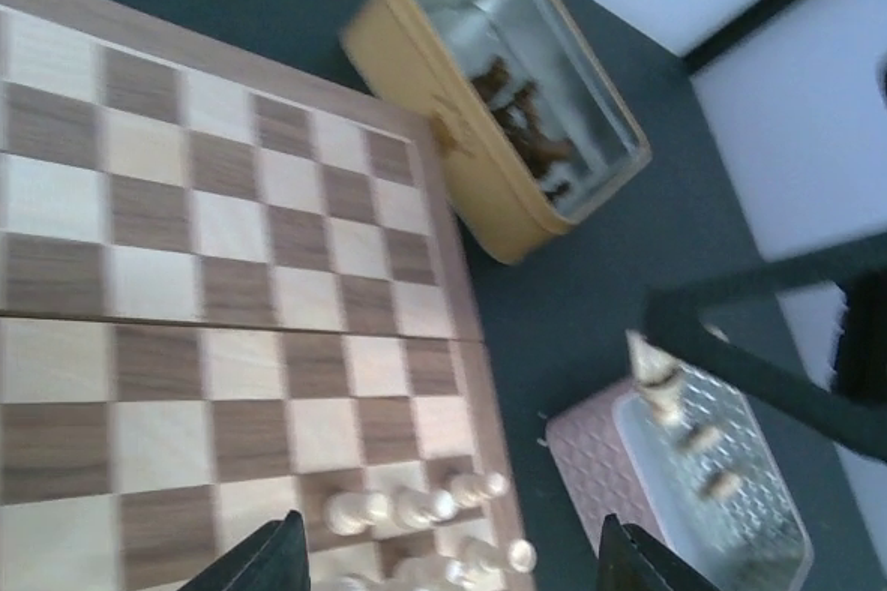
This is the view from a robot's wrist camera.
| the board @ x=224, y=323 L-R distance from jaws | left by 8.9 cm |
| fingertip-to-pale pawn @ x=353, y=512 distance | 12.8 cm |
